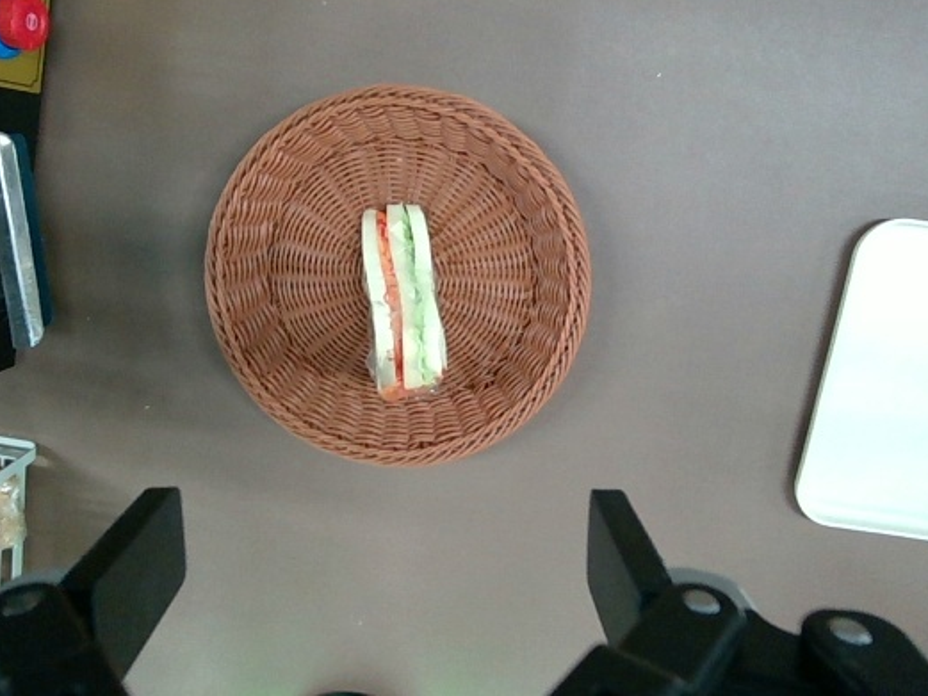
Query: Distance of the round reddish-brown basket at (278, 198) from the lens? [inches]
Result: about 21.8 inches
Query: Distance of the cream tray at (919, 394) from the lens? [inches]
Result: about 22.2 inches
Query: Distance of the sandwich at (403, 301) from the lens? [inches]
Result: about 19.3 inches
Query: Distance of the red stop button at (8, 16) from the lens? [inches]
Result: about 18.6 inches
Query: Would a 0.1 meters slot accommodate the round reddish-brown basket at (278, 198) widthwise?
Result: nope
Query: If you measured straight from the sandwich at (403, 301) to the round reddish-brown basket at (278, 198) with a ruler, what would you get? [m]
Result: about 0.146 meters
